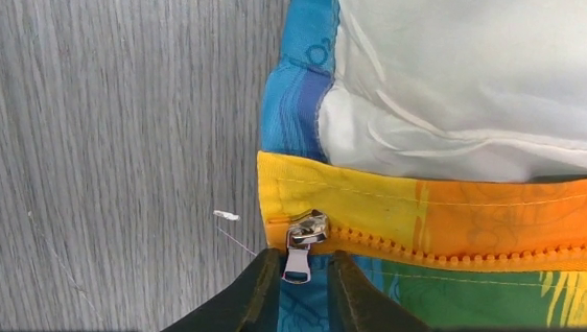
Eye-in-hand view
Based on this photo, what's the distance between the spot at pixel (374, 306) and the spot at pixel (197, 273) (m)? 0.08
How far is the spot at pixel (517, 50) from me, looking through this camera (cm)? 9
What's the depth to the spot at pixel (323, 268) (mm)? 142
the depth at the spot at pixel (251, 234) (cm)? 15
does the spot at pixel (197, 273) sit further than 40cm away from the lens No
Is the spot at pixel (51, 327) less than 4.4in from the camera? No
